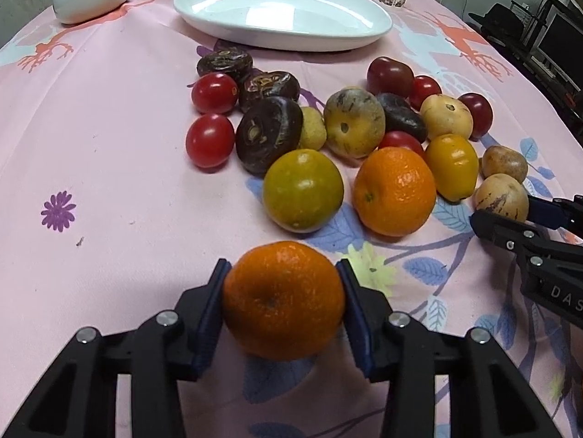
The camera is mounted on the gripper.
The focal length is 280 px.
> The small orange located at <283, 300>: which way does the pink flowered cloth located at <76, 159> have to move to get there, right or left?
right
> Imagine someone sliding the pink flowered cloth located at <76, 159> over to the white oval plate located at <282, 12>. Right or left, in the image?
right
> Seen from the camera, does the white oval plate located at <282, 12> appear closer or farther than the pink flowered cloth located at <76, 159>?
farther
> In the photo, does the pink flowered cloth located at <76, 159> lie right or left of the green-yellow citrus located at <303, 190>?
left
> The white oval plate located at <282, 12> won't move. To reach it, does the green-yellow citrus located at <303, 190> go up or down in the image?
up
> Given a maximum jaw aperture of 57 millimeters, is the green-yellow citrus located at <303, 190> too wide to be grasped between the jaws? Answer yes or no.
no
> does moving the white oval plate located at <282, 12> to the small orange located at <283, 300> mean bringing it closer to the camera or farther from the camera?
closer
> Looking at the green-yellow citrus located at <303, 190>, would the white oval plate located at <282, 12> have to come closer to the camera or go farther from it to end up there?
closer
